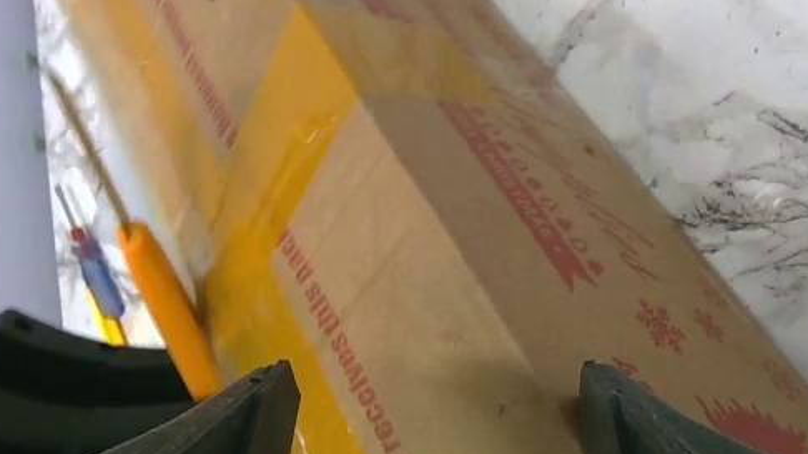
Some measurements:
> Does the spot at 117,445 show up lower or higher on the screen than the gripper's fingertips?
In the image, the spot at 117,445 appears lower than the gripper's fingertips.
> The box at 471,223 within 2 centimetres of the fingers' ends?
No
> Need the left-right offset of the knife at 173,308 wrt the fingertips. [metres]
Roughly 0.097 metres to the left for the knife at 173,308.
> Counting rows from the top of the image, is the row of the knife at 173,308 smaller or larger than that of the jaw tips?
The row number is smaller for the knife at 173,308.
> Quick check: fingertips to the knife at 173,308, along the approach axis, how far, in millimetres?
About 67 millimetres along the axis.
